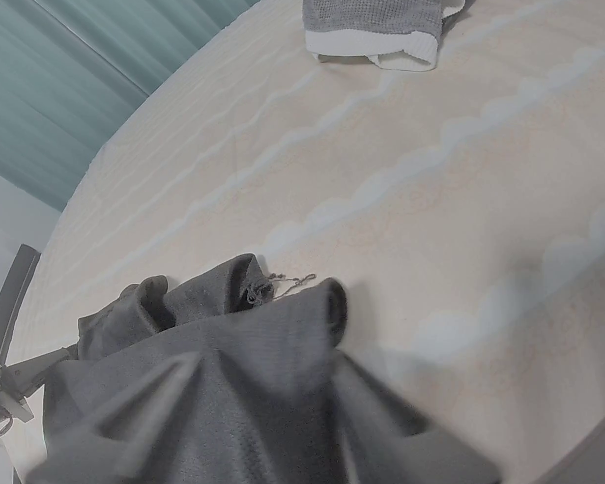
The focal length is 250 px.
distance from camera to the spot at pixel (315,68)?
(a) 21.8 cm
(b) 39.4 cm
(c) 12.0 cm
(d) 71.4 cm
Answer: (a)
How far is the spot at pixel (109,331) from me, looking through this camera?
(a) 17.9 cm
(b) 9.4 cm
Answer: (a)
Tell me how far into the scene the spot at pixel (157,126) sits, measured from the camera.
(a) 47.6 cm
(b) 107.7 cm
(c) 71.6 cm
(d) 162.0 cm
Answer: (a)
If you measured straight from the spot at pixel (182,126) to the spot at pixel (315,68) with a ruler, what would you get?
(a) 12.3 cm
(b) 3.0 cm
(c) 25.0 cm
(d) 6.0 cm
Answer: (c)
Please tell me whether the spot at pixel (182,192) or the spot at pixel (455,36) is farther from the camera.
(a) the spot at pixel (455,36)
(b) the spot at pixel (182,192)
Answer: (b)
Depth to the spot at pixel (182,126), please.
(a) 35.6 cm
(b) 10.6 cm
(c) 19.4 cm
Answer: (a)
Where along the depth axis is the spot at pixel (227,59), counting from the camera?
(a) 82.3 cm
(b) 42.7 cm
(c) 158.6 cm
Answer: (b)
